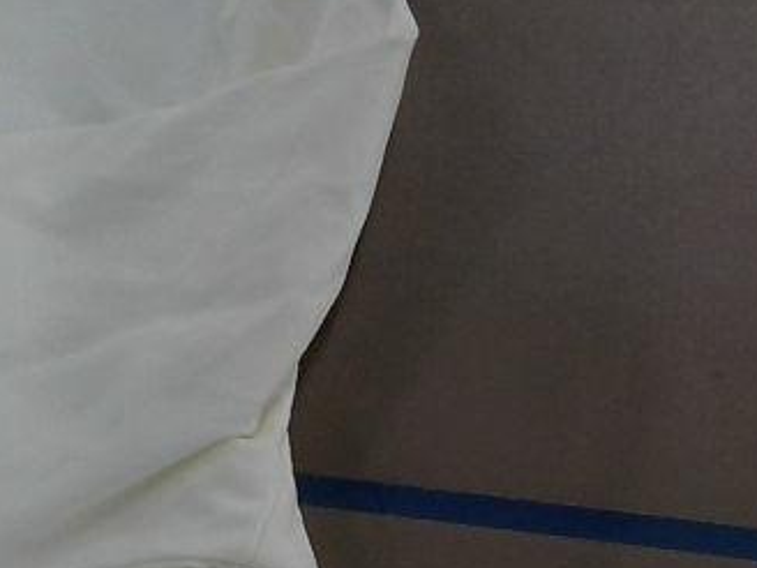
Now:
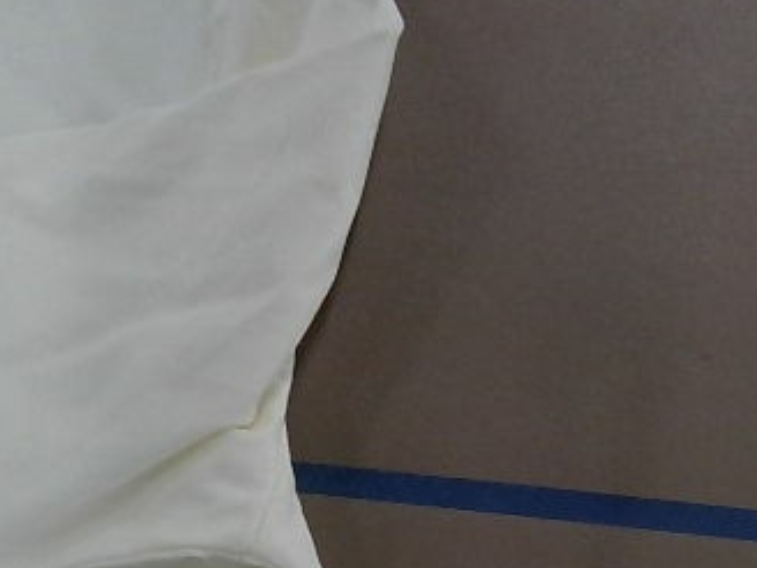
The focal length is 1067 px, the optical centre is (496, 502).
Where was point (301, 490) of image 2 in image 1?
[303, 503]
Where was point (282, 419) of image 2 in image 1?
[285, 429]
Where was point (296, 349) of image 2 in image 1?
[300, 359]
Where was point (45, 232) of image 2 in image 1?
[44, 232]
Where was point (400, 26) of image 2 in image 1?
[415, 32]
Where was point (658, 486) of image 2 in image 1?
[666, 504]
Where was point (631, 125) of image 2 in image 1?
[644, 139]
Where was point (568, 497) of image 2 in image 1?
[575, 514]
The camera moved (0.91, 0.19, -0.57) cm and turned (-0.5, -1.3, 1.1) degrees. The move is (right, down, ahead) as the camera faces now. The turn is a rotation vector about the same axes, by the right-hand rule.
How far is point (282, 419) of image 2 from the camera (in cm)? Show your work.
Match in image 1: (285, 429)
Lens distortion: small
With the camera's turn undone = (285, 429) rotated by (0.5, 1.3, -1.1) degrees = (308, 424)
Shift in x = 308 − 282 = 26 px
Pixels from centre = 308 − 496 = -188 px
Depth = (focal length × move right − pixels from centre × move ahead) / shift = (1067 × 0.91 − (-188) × (-0.57)) / 26 = (970.97 − 107.16) / 26 = 863.81 / 26 = 33.2 cm
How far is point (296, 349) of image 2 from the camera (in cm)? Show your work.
Match in image 1: (300, 359)
Lens distortion: small
With the camera's turn undone = (300, 359) rotated by (0.5, 1.3, -1.1) degrees = (322, 354)
Shift in x = 322 − 296 = 26 px
Pixels from centre = 322 − 496 = -174 px
Depth = (focal length × move right − pixels from centre × move ahead) / shift = (1067 × 0.91 − (-174) × (-0.57)) / 26 = (970.97 − 99.18) / 26 = 871.79 / 26 = 33.5 cm
